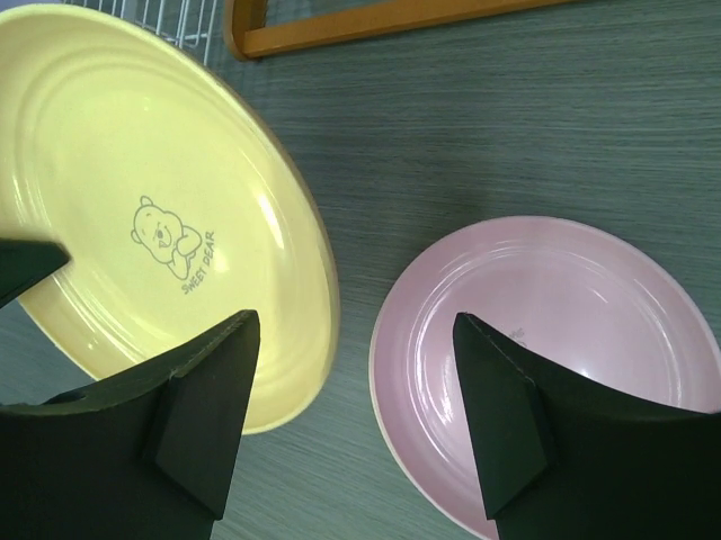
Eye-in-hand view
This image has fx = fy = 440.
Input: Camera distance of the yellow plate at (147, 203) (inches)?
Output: 8.0 in.
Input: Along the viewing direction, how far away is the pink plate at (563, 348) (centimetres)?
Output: Roughly 26.6 cm from the viewpoint.
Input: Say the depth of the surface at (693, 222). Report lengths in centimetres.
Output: It's roughly 24.8 cm from the lens.
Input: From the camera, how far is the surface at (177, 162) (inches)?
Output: Depth: 7.2 in.
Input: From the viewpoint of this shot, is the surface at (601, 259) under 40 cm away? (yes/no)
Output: Yes
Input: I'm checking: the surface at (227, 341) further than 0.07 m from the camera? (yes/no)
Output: Yes
